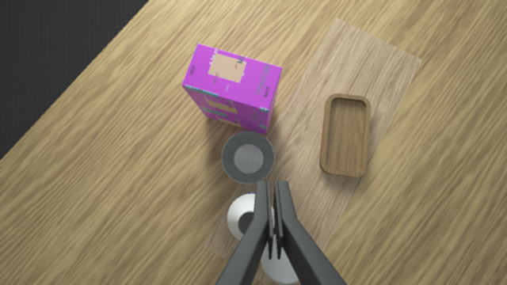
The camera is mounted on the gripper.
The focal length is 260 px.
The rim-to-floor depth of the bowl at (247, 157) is 33 millimetres.
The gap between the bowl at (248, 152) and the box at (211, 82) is 7 millimetres.
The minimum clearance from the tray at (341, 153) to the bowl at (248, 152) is 91 millimetres.
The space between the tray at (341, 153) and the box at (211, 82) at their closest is 100 millimetres.
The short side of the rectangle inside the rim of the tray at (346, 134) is 69 millimetres.
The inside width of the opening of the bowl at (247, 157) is 96 millimetres.
